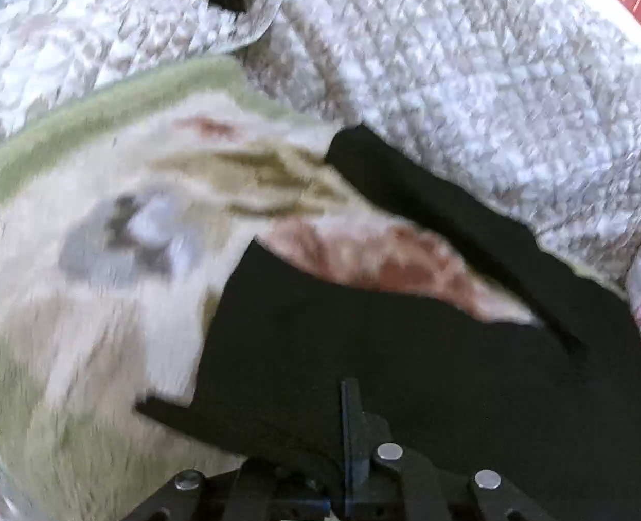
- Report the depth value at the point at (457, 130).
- Somewhere near 42.2 centimetres.
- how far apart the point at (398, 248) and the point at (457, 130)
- Estimated: 28.0 centimetres.
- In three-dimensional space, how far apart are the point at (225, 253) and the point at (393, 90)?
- Looks like 37.8 centimetres.
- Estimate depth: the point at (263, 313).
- I'd estimate 17.1 centimetres.
